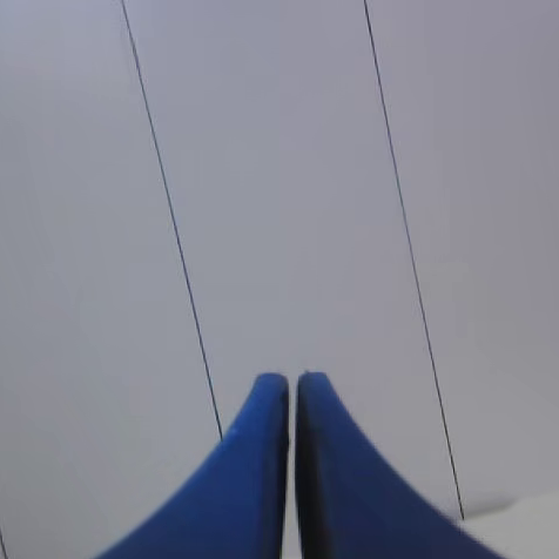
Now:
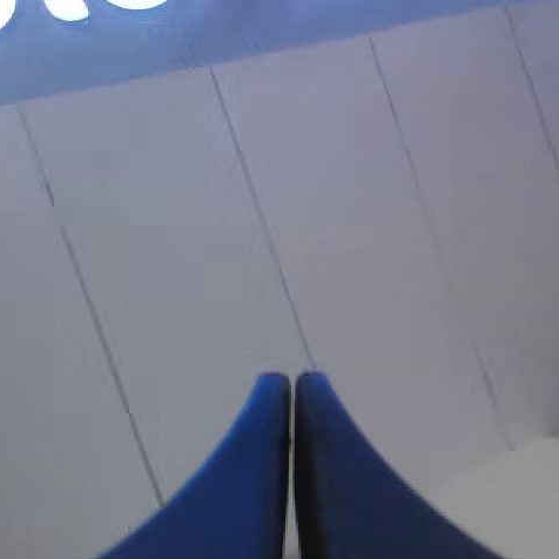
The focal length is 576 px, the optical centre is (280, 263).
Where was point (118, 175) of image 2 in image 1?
out of view
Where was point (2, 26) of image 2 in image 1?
out of view
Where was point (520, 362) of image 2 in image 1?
out of view
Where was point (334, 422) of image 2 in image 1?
on the gripper
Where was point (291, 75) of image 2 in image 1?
out of view
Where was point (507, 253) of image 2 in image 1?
out of view
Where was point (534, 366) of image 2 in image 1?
out of view
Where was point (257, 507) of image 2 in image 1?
on the gripper
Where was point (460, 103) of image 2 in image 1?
out of view
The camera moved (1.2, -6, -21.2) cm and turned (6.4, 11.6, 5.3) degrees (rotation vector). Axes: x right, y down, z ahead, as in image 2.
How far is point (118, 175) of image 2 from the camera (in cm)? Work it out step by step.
Same point in image 1: out of view, so can't triangulate
Depth ≈ 64.8 cm
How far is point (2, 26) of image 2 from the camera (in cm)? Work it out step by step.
Same point in image 1: out of view, so can't triangulate
Depth ≈ 62.1 cm
